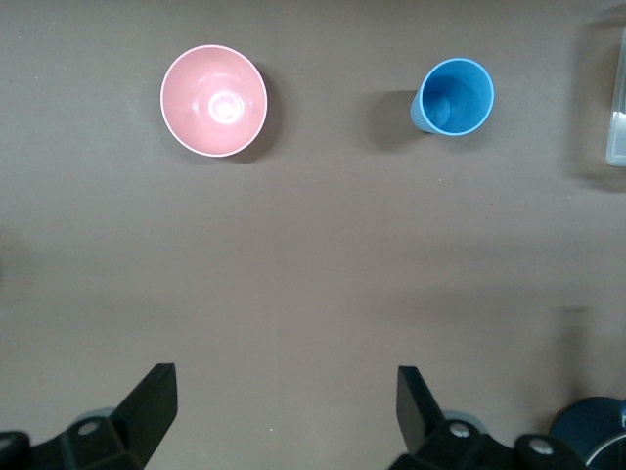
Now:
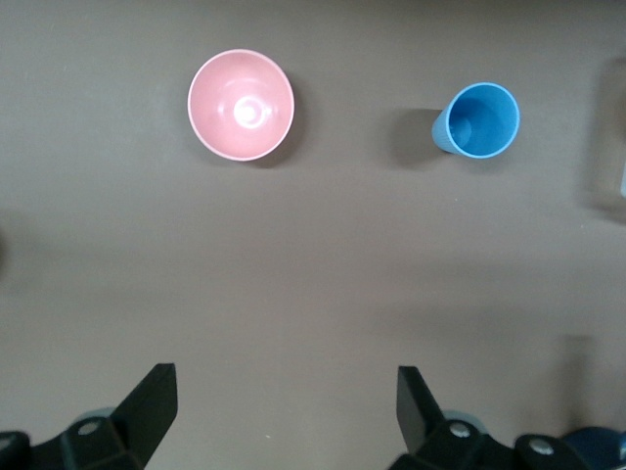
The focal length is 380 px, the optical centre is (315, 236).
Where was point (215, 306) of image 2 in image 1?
[208, 305]
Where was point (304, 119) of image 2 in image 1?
[281, 110]
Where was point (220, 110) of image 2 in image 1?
[195, 107]
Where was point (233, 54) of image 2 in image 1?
[201, 50]
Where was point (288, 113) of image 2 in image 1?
[262, 105]
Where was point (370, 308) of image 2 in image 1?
[362, 295]
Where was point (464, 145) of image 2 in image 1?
[443, 124]
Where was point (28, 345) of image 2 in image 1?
[28, 356]
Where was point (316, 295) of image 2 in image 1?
[307, 286]
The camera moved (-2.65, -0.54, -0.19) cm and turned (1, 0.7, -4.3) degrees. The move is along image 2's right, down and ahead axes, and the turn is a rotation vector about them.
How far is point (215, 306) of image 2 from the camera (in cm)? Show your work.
Match in image 1: (208, 305)
Lens distortion: small
Corrected for the turn = (208, 305) rotated by (-1, -0.7, 4.3) degrees = (197, 304)
Shift in x = 197 − 215 = -18 px
Pixels from centre = 197 − 315 = -118 px
Depth = (focal length × move right − pixels from centre × move ahead) ÷ shift = (380 × (-2.65) − (-118) × (-0.19)) ÷ (-18) = (-1007 − 22.42) ÷ (-18) = -1029.42 ÷ (-18) = 57.2 cm
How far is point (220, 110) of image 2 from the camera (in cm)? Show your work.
Match in image 1: (195, 107)
Lens distortion: small
Corrected for the turn = (195, 107) rotated by (-1, -0.7, 4.3) degrees = (200, 105)
Shift in x = 200 − 220 = -20 px
Pixels from centre = 200 − 315 = -115 px
Depth = (focal length × move right − pixels from centre × move ahead) ÷ shift = (380 × (-2.65) − (-115) × (-0.19)) ÷ (-20) = (-1007 − 21.85) ÷ (-20) = -1028.85 ÷ (-20) = 51.4 cm
